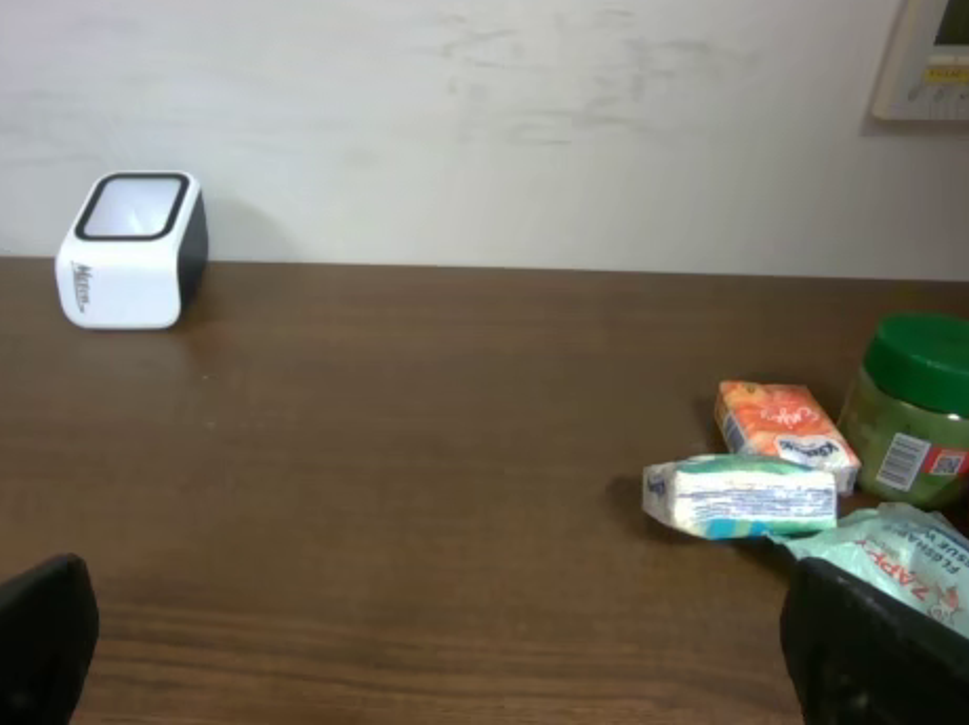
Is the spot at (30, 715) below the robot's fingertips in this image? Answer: yes
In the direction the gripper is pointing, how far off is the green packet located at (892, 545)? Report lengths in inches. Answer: 6.0 in
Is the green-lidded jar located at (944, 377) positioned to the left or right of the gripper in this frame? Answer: right
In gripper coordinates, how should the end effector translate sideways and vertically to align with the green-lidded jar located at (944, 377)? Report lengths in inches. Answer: 9.4 in right, 2.9 in down
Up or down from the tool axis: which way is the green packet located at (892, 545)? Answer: down
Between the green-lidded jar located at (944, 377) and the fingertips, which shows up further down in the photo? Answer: the fingertips
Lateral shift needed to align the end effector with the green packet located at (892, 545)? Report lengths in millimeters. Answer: 193 mm right
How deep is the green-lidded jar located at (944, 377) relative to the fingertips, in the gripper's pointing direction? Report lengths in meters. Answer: 0.210 m
